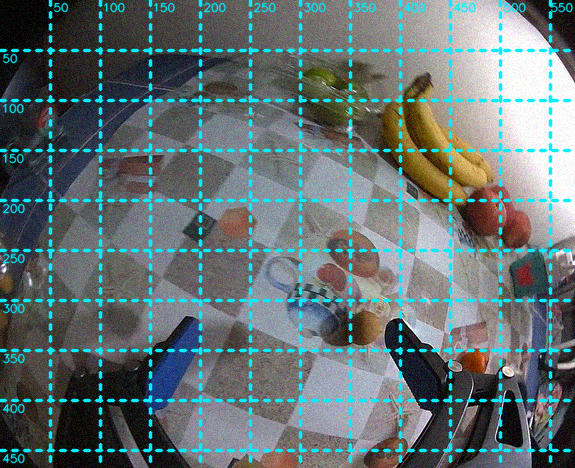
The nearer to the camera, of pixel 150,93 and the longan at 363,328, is the longan at 363,328.
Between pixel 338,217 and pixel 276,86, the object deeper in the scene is pixel 276,86.
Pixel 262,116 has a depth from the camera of twenty-three centimetres.
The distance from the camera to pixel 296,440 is thirteen centimetres.
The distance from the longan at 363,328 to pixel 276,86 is thirty-four centimetres.
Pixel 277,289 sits seventeen centimetres from the camera.
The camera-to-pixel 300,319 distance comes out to sixteen centimetres.
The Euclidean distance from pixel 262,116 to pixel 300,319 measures twenty-four centimetres.
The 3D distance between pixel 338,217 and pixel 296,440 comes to twenty centimetres.
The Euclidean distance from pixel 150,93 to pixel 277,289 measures thirty-five centimetres.
